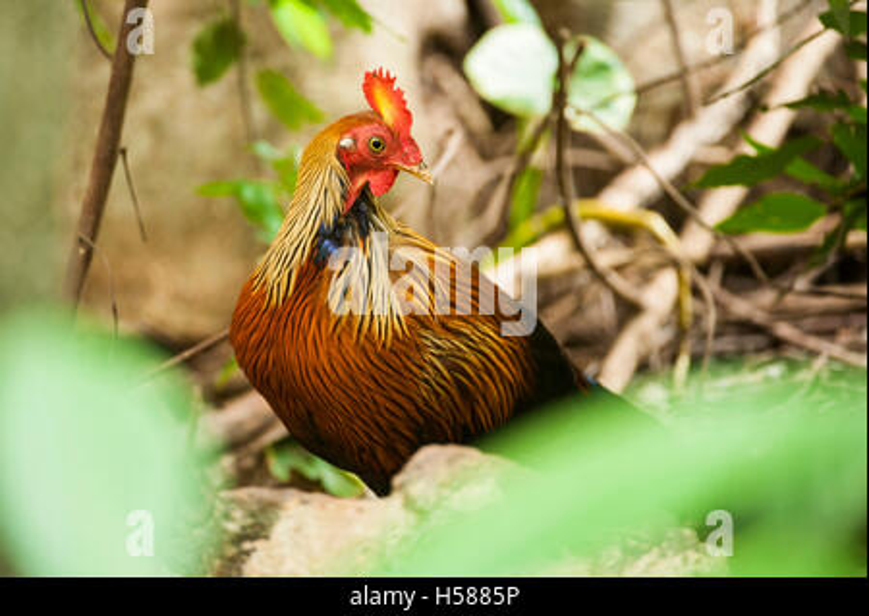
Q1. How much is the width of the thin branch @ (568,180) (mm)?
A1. 11 mm

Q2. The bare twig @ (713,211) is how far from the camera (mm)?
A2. 1067 mm

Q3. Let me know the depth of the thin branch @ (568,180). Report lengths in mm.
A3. 1023 mm

